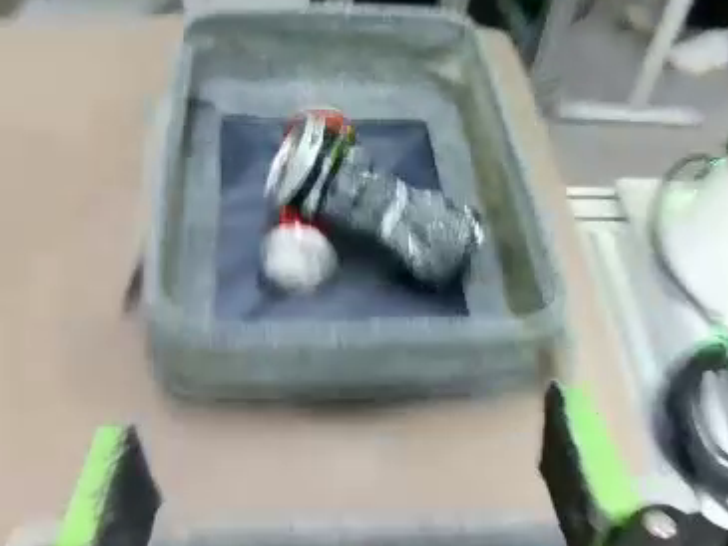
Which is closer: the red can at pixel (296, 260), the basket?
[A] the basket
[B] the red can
A

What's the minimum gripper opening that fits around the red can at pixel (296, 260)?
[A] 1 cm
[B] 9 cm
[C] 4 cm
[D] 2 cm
C

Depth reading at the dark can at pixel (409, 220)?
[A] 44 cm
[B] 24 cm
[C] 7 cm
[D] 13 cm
A

